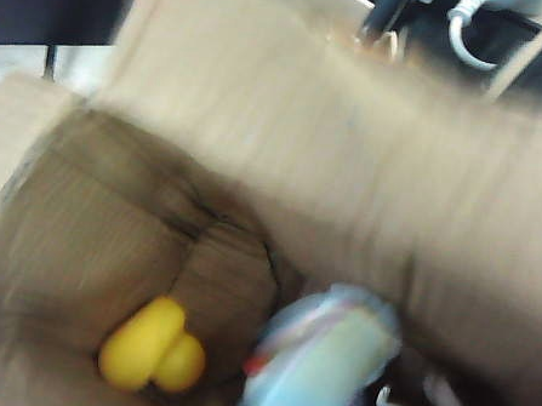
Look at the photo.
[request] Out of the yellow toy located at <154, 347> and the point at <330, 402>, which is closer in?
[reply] The point at <330, 402>.
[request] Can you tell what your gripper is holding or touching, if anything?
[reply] I can't tell for sure, because the view is blurred and no clear grip on anything is visible.
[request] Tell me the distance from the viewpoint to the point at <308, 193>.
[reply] 6.4 inches.
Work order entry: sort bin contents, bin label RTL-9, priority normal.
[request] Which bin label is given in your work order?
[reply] RTL-9
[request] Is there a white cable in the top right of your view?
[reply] Yes, there is.
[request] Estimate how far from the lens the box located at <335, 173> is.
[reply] 6.3 inches.
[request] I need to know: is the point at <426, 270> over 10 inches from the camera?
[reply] No.
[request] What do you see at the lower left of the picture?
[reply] It is a smooth, rounded yellow object that looks like a rubber duck or similar toy.
